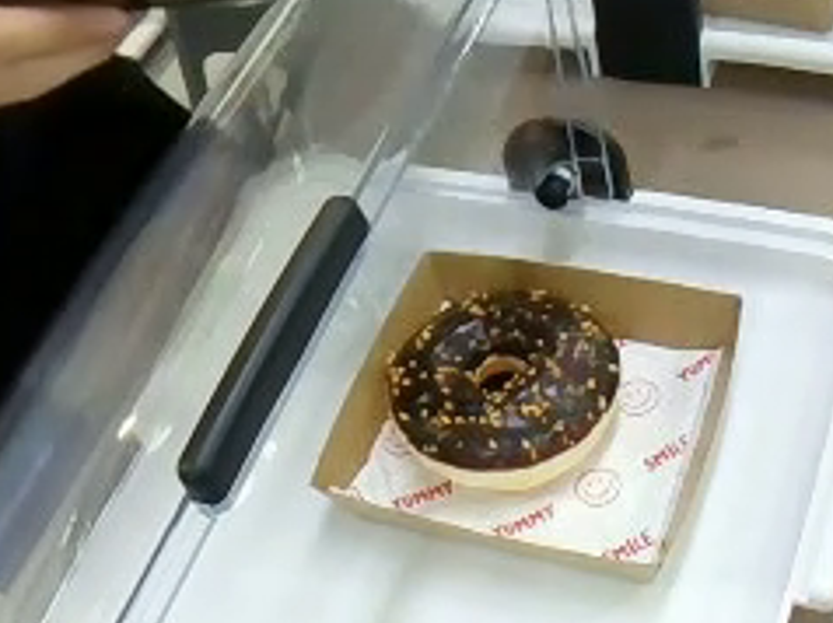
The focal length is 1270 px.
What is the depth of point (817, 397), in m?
0.486
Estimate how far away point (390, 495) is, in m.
0.490
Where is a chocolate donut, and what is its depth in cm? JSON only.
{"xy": [509, 379], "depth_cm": 49.6}
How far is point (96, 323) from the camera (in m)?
0.374
